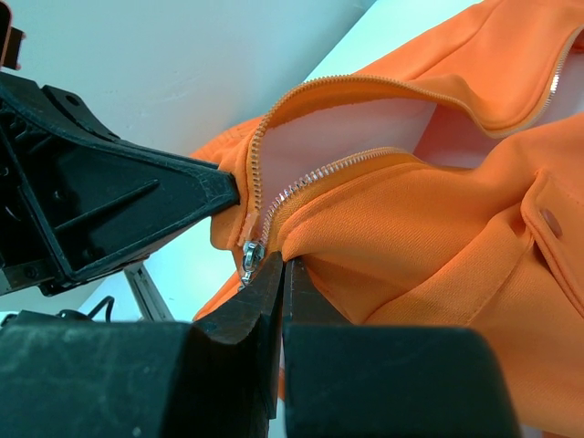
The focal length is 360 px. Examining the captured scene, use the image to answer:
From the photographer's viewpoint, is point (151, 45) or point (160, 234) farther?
point (151, 45)

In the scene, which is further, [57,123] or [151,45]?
[151,45]

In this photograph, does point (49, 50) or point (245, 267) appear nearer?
point (245, 267)

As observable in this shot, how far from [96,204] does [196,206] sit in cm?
4.7

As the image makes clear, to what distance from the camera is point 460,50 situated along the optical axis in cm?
44.5

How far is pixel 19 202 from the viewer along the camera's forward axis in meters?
0.158

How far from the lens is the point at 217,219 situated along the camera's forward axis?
6.37 inches

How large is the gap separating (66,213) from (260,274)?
0.106 m

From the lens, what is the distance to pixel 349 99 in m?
0.160

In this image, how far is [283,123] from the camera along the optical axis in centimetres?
15.2

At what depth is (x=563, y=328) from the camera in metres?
0.162

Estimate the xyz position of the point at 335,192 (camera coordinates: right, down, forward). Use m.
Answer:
(0.014, -0.009, 0.142)

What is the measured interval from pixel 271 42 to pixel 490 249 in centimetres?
66.1

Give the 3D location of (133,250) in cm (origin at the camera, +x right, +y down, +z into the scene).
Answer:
(-7.6, 1.5, 16.2)

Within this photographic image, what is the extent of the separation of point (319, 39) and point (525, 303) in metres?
0.724

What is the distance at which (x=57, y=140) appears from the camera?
161 mm

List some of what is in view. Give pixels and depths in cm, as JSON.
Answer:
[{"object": "small metal slider", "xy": [250, 261], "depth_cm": 14.9}, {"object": "bright orange fabric jacket", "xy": [438, 237], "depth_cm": 15.5}]

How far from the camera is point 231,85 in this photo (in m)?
0.677
